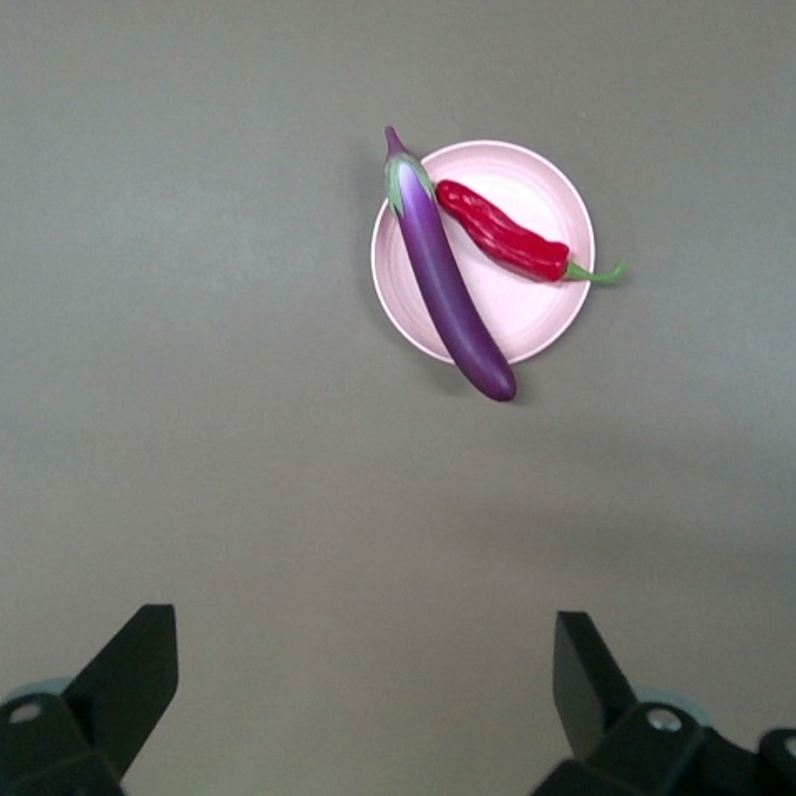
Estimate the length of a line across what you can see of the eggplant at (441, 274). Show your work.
Physical span ≈ 22.9 cm
Opposite edges: (388, 148), (494, 399)
Span in the image = √((494 - 388)² + (399 - 148)²) = 272 px
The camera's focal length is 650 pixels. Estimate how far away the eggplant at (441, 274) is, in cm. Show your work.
Depth = focal length × physical span / span in the image = 650 × 22.9 / 272 = 54.7 cm
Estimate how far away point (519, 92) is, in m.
0.58
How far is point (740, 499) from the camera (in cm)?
61.4
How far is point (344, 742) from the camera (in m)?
0.66
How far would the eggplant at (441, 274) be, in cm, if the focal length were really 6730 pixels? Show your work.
Depth = focal length × physical span / span in the image = 6730 × 22.9 / 272 = 566.6 cm
